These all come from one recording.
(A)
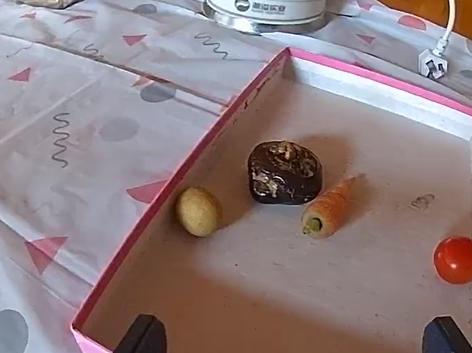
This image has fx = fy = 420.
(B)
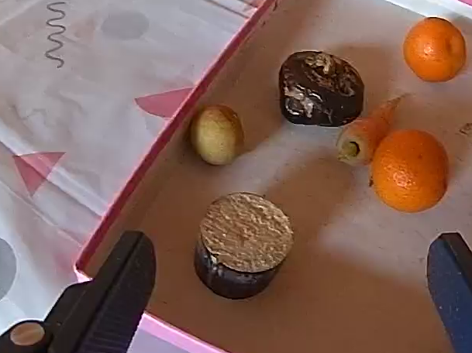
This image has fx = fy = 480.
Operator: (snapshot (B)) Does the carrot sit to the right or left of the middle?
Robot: right
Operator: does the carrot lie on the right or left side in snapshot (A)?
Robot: right
